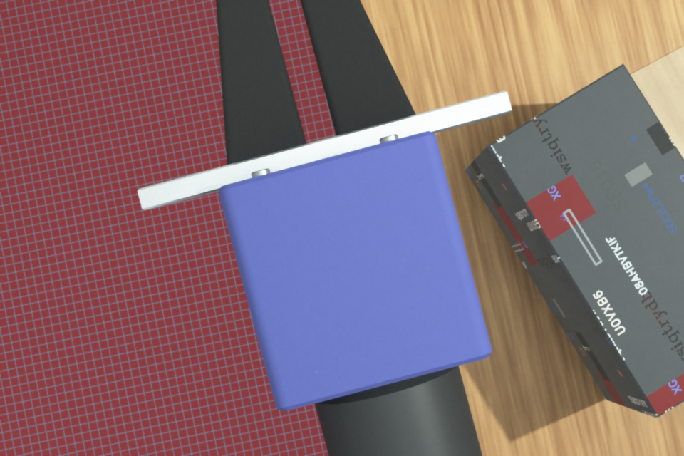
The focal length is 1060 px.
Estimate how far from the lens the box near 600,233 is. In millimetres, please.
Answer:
About 429 mm from the camera.
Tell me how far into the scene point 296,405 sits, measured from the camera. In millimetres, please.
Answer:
About 268 mm.
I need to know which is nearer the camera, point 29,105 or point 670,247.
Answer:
Point 670,247 is closer.
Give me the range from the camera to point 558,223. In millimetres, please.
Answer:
It's 430 mm away.
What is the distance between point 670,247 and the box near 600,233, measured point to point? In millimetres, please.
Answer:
Close to 29 mm.
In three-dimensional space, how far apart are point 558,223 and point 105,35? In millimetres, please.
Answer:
It comes to 1134 mm.
